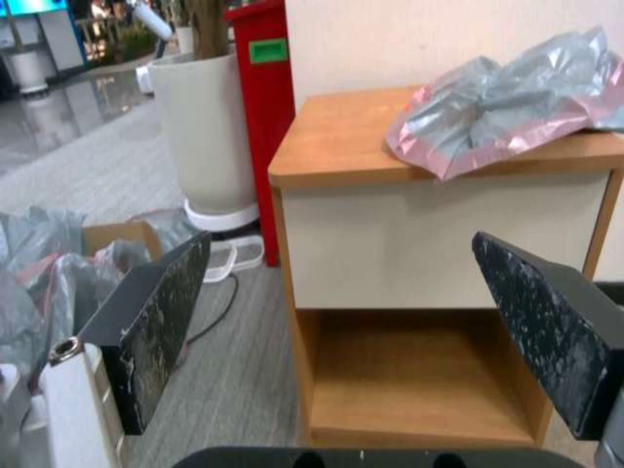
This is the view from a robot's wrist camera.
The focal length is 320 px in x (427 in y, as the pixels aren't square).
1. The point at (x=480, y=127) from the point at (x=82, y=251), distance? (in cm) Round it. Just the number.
94
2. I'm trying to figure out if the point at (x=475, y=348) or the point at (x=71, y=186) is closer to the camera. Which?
point at (x=475, y=348)
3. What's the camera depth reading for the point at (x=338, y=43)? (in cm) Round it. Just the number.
64
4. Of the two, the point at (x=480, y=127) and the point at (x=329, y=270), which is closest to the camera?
point at (x=480, y=127)
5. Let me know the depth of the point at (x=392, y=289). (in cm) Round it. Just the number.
42
